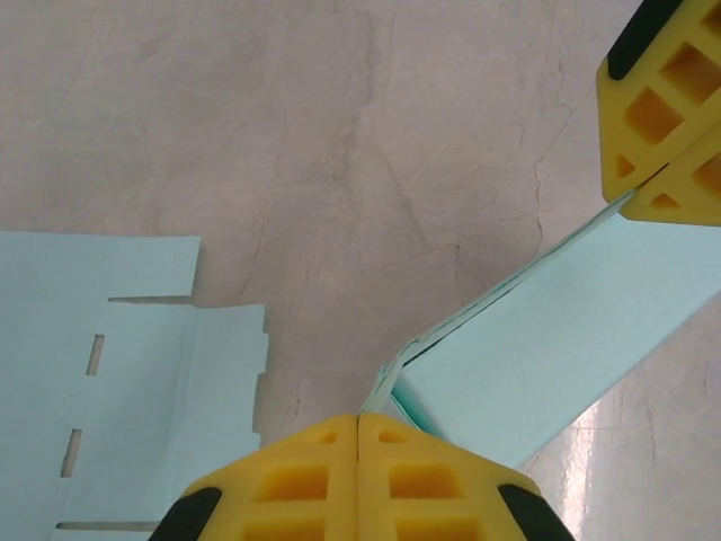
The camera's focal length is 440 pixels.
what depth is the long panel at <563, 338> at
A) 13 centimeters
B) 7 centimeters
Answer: A)
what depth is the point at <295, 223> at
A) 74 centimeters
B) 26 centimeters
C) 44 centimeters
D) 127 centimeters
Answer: B)
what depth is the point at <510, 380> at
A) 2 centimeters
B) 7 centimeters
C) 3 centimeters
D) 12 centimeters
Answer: D)
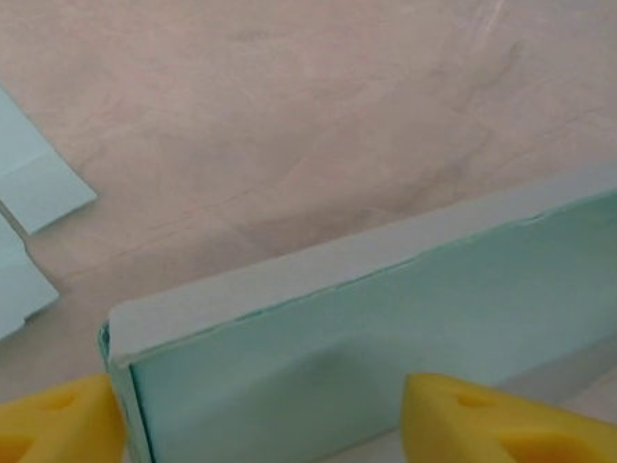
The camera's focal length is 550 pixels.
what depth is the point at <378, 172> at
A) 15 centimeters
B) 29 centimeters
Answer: B)
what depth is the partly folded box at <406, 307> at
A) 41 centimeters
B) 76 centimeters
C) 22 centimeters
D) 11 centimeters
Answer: D)
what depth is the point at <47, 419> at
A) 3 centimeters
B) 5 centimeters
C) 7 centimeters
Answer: C)
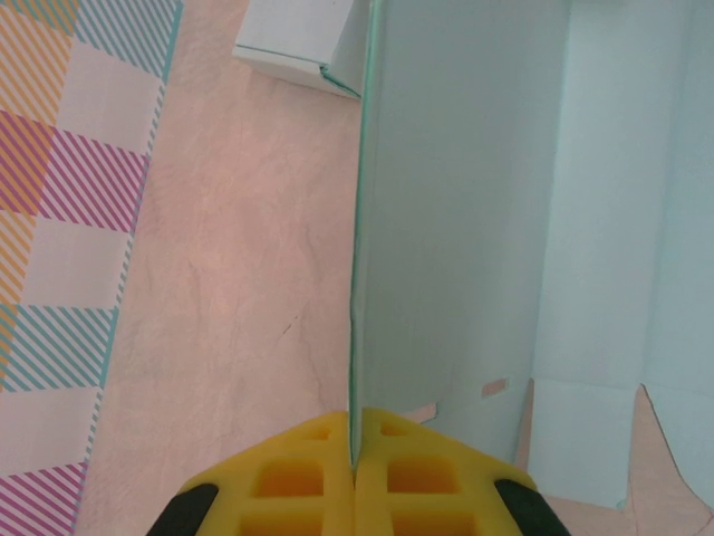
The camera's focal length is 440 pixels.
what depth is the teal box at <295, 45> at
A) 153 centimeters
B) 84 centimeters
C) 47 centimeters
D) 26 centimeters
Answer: D)
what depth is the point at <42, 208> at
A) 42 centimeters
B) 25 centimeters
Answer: A)
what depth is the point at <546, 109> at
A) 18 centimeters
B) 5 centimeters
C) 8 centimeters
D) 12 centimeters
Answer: A)
